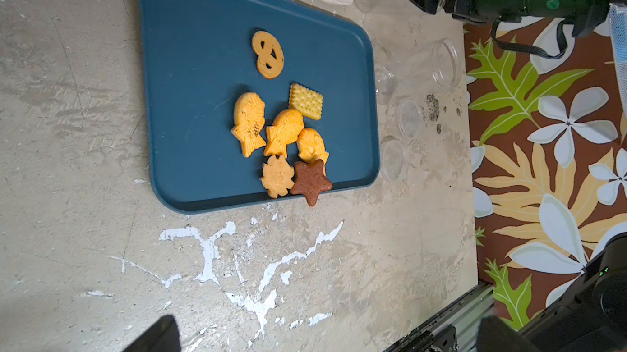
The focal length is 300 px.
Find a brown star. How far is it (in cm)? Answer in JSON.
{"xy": [312, 183], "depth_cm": 35.5}
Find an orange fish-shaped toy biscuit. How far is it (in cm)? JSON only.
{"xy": [282, 134], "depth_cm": 34.2}
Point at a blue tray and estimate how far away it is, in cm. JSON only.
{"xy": [204, 14], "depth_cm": 30.4}
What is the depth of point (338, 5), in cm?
43.2
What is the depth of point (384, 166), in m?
0.48
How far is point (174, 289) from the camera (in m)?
0.28
